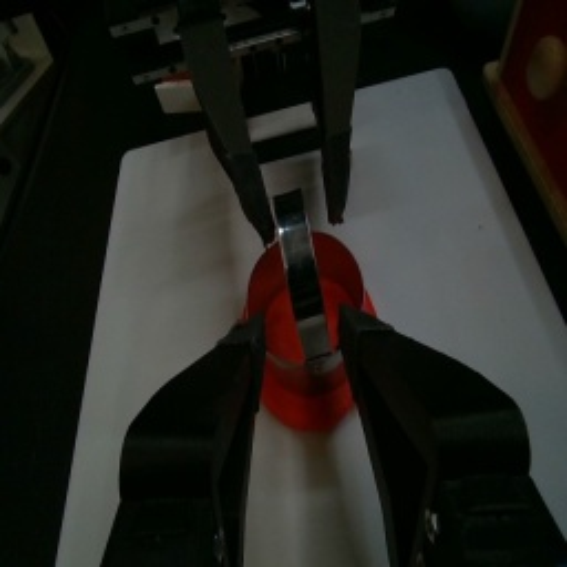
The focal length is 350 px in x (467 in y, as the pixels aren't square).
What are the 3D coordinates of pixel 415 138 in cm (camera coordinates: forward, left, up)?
(24.7, -9.4, 7.8)

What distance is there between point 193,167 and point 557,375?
249mm

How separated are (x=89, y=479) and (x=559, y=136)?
0.289 meters

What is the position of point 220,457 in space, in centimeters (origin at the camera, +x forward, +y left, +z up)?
(7.5, 1.4, -2.8)

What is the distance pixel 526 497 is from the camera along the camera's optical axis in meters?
0.068

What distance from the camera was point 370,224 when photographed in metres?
0.222

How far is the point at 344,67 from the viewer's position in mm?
153

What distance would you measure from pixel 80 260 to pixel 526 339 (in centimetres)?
28.2

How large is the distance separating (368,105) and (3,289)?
289 mm

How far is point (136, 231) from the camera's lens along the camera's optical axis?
0.250 metres

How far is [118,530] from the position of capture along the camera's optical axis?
67 millimetres

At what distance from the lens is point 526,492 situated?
6.9 cm

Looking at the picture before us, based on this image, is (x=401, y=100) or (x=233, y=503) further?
(x=401, y=100)

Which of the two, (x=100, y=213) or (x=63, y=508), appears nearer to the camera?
(x=63, y=508)

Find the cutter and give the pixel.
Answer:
(302, 266)

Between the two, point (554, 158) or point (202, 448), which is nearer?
point (202, 448)

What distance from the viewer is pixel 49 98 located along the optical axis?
342 millimetres

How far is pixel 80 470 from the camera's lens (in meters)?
0.185
